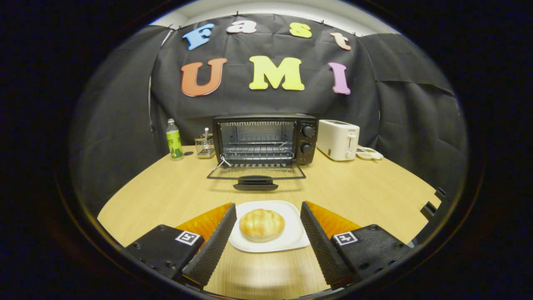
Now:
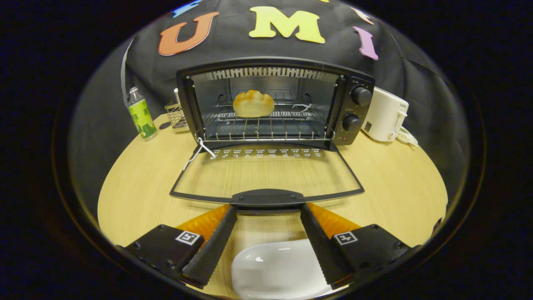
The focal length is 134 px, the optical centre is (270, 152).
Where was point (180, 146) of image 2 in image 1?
[204, 165]
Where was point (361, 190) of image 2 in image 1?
[304, 177]
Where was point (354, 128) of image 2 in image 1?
[307, 151]
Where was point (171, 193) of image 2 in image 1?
[207, 178]
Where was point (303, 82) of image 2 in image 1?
[284, 127]
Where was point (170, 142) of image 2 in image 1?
[194, 163]
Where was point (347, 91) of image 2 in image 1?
[299, 130]
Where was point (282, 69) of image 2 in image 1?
[264, 123]
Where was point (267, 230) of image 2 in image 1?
[255, 199]
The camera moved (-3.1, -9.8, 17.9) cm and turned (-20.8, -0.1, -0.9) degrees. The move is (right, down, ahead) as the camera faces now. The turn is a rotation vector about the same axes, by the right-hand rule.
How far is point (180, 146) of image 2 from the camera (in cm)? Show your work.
Same point in image 1: (204, 165)
Lens distortion: too large to triangulate
Estimated depth ≈ 26.8 cm
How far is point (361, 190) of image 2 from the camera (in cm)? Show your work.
Same point in image 1: (304, 177)
Lens distortion: too large to triangulate
Estimated depth ≈ 13.0 cm
